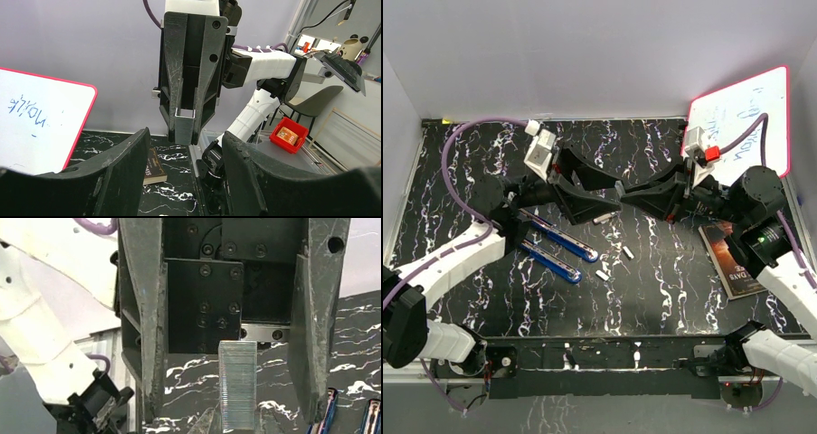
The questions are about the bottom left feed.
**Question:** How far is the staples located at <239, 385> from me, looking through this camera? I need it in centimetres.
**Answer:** about 14.2cm

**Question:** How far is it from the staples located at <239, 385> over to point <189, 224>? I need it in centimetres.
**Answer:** about 9.8cm

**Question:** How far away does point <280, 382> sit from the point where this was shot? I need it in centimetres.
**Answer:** about 68.0cm

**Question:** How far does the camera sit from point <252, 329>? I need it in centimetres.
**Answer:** about 22.0cm

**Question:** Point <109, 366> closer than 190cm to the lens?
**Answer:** yes

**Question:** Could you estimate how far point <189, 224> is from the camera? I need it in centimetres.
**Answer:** about 20.8cm

